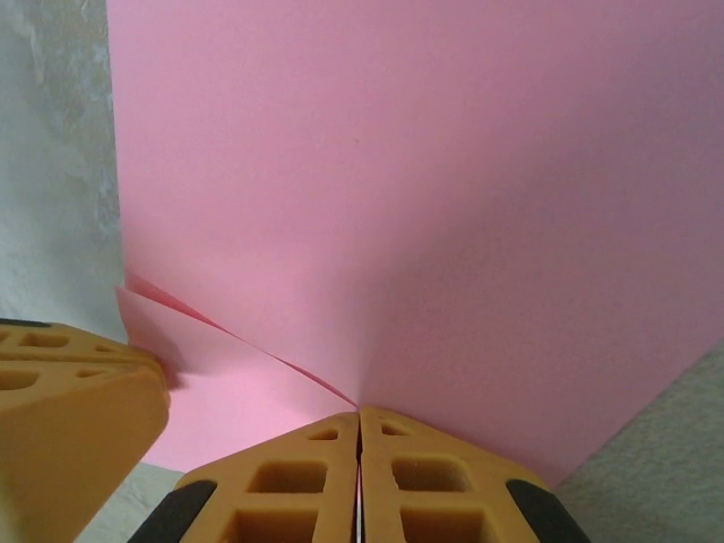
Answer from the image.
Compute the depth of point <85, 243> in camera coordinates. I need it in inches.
5.5 inches

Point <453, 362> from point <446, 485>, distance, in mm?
20 millimetres

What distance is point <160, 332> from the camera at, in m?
0.115 metres

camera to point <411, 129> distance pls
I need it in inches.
2.7 inches

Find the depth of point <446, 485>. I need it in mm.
73 millimetres

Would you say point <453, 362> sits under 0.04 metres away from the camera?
No

